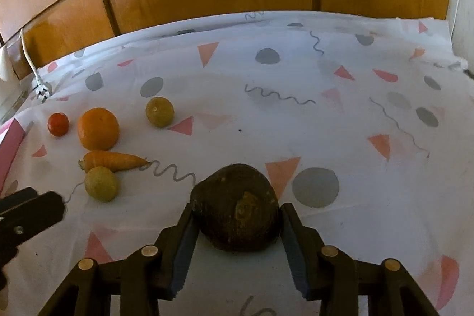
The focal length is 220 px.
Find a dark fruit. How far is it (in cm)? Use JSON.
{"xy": [234, 204], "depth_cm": 10.2}
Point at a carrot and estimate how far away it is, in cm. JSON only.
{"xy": [114, 160], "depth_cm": 15.2}
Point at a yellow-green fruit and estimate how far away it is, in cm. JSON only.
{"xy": [100, 183], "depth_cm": 13.0}
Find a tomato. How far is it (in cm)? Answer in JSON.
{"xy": [59, 125], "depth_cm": 18.7}
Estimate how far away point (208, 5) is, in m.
0.327
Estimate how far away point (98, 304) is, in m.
0.050
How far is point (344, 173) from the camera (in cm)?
13.7
